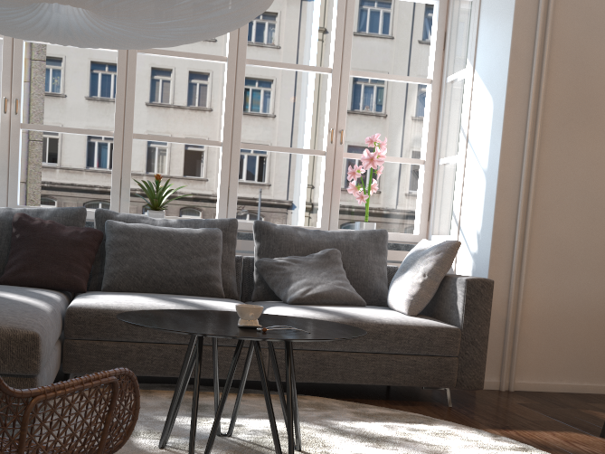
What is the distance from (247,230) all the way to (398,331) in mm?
1680

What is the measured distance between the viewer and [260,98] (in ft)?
193

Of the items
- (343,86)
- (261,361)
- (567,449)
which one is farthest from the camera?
(343,86)

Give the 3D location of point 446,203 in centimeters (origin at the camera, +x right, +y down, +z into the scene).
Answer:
(520, -83, 2979)

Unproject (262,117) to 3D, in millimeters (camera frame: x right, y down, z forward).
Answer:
(-2897, -7795, 58758)

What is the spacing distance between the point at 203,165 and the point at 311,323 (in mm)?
56863

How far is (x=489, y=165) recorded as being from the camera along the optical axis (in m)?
4.75

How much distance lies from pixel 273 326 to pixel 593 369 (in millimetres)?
2826

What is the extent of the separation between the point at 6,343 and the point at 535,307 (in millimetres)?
3152

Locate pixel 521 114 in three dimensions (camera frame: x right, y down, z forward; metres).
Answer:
(1.22, -0.62, 4.66)

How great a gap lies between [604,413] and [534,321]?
73 centimetres

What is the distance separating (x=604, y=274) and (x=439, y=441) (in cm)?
213

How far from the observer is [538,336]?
4.68 m

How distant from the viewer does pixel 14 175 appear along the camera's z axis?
4.94 metres

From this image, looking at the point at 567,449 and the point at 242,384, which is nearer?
the point at 242,384

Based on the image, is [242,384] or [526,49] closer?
[242,384]

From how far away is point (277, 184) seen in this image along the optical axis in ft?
192

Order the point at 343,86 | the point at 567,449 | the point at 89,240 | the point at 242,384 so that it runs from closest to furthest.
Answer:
1. the point at 242,384
2. the point at 567,449
3. the point at 89,240
4. the point at 343,86

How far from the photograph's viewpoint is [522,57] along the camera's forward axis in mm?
4664

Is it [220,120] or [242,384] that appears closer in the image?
[242,384]

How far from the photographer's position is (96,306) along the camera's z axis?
360cm

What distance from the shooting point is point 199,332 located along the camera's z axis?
7.58 feet

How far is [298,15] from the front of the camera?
192ft
